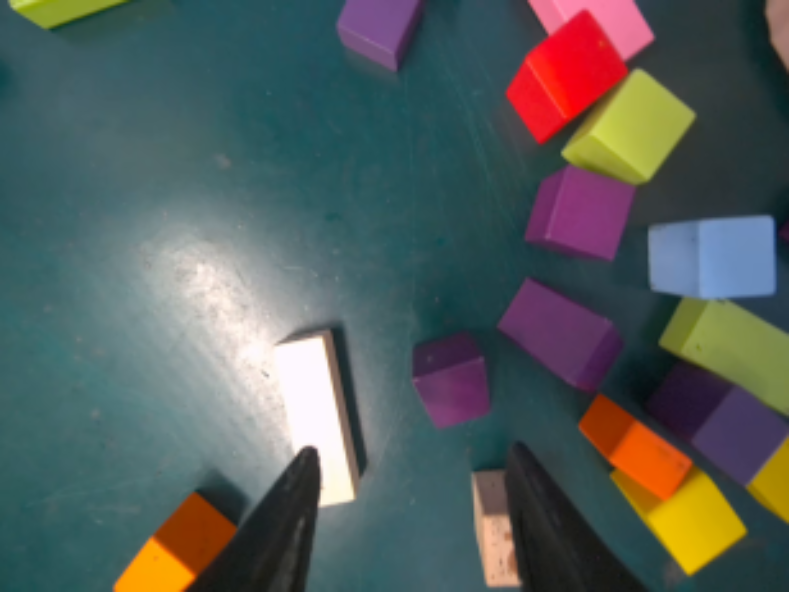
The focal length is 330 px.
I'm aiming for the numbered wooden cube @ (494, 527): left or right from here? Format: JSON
{"result": "right"}
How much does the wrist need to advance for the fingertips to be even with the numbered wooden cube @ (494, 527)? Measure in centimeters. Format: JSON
{"result_cm": 2.0}
